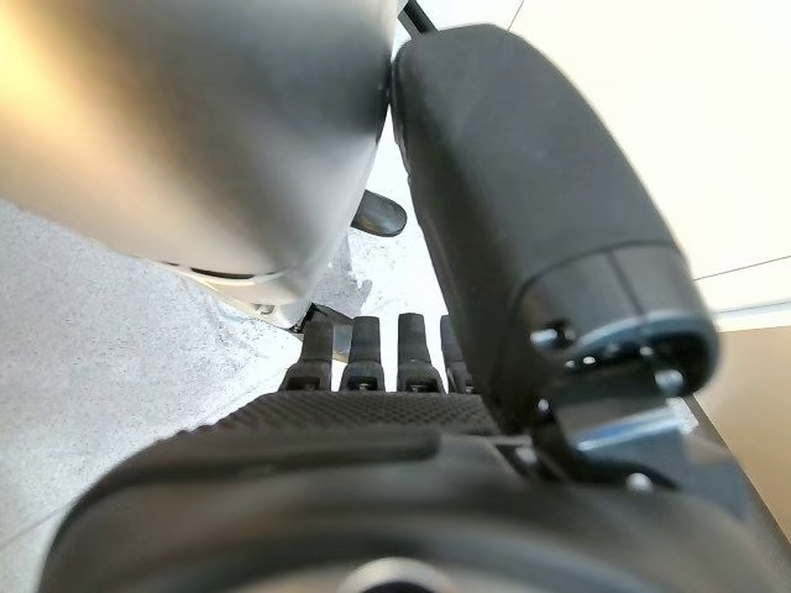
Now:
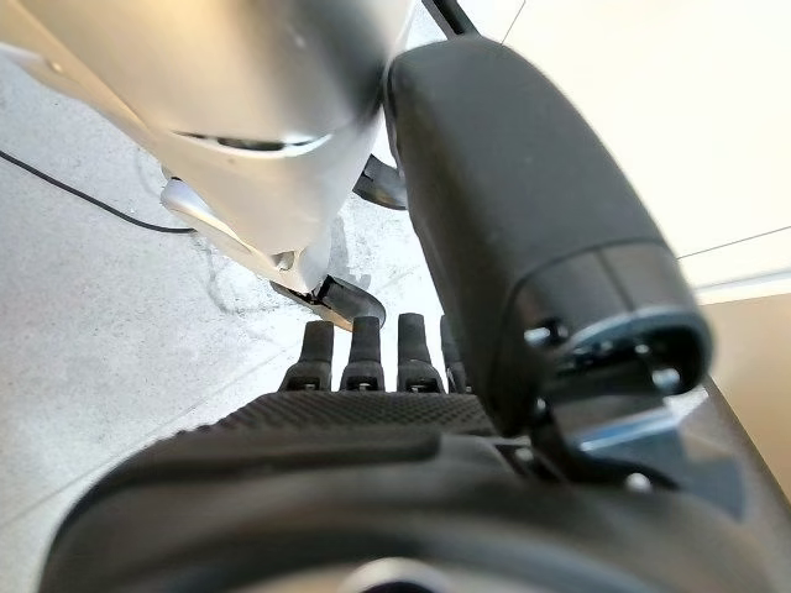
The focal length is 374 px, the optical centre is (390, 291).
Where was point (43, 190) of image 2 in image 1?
[30, 219]
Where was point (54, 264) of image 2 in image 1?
[39, 293]
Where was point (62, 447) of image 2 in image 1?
[41, 479]
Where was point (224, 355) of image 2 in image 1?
[206, 384]
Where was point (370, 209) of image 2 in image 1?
[356, 236]
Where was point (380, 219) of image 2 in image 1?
[365, 245]
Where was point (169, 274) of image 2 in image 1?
[153, 302]
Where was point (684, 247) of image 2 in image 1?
hidden
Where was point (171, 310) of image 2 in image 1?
[154, 339]
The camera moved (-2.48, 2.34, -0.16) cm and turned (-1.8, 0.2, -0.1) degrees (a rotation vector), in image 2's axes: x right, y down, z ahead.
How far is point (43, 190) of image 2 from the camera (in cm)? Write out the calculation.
In image 1: (30, 219)
Lens distortion: small
Without the rotation = (30, 219) rotated by (1.8, -0.2, 0.1) degrees = (25, 206)
Shift in x = 25 - 43 = -18 px
Pixels from centre = 25 - 390 = -365 px
Depth = (focal length * move right - pixels from centre * move ahead) / shift = (374 * (-2.48) - (-365) * (-0.16)) / (-18) = (-927.52 - 58.4) / (-18) = -985.92 / (-18) = 54.8 cm
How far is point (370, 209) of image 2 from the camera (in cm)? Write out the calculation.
In image 1: (356, 236)
Lens distortion: small
Without the rotation = (356, 236) rotated by (1.8, -0.2, 0.1) degrees = (355, 224)
Shift in x = 355 - 370 = -15 px
Pixels from centre = 355 - 390 = -35 px
Depth = (focal length * move right - pixels from centre * move ahead) / shift = (374 * (-2.48) - (-35) * (-0.16)) / (-15) = (-927.52 - 5.6) / (-15) = -933.12 / (-15) = 62.2 cm
